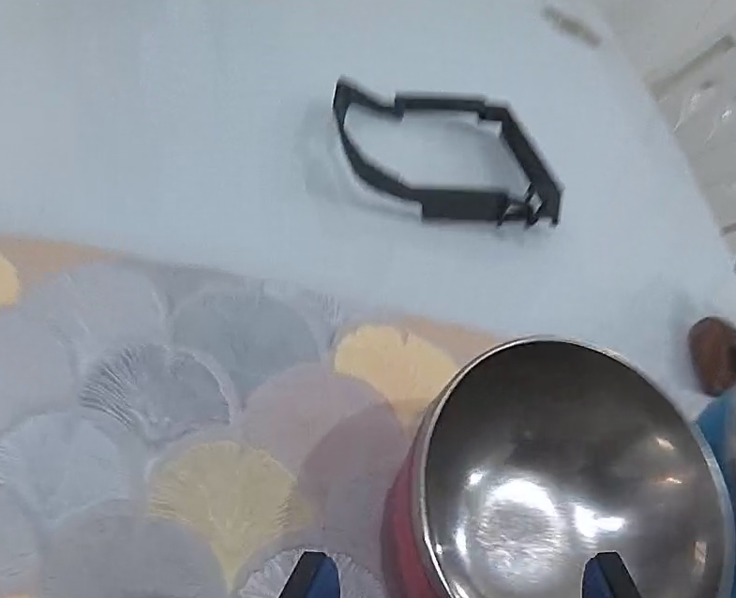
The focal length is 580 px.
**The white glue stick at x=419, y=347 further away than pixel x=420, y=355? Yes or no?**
white glue stick not visible

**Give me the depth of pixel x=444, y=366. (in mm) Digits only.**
249

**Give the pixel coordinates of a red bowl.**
x=563, y=533

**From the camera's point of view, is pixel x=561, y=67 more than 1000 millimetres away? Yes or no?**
no

